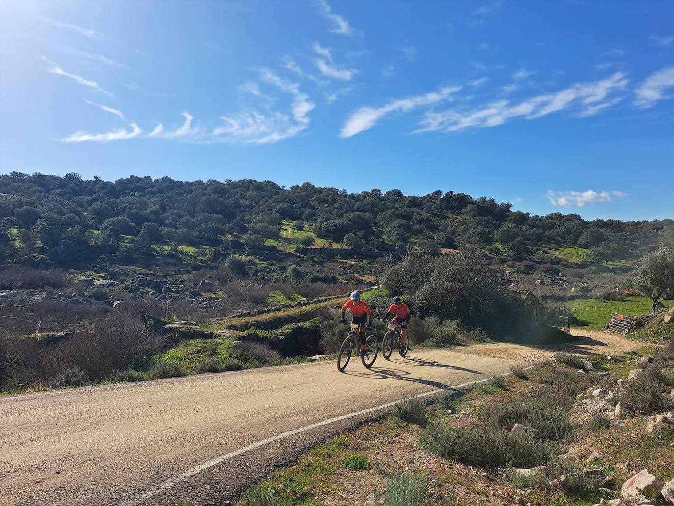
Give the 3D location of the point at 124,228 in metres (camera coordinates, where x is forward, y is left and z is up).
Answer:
(67.69, 37.92, 4.38)

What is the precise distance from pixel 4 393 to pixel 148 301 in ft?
80.0

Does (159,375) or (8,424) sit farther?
(159,375)

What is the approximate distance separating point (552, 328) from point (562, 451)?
21848mm

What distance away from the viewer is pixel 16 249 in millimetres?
50469

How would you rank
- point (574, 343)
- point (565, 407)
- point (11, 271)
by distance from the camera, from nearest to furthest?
1. point (565, 407)
2. point (574, 343)
3. point (11, 271)

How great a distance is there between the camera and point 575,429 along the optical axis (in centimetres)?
641

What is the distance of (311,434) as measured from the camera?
5617 mm

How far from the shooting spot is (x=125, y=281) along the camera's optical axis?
44.2 metres

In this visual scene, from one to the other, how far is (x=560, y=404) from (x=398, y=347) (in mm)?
6231

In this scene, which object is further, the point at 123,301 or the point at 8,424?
the point at 123,301

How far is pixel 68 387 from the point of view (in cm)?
748

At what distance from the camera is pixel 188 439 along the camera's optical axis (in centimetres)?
512

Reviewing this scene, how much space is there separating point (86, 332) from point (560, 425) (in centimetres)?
1384

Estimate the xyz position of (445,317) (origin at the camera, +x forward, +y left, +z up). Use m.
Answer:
(22.16, -6.33, -3.76)

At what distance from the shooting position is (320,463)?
4.82 metres

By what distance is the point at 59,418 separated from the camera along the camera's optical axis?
5.55m

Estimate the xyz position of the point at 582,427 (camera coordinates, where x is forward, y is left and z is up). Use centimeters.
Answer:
(648, -419, -299)

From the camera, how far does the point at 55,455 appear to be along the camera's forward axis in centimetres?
443

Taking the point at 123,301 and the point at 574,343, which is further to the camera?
the point at 123,301

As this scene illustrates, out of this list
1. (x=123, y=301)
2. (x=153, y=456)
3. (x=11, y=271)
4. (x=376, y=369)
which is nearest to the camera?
(x=153, y=456)

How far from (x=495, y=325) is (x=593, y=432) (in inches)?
691

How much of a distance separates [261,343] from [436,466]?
11839mm
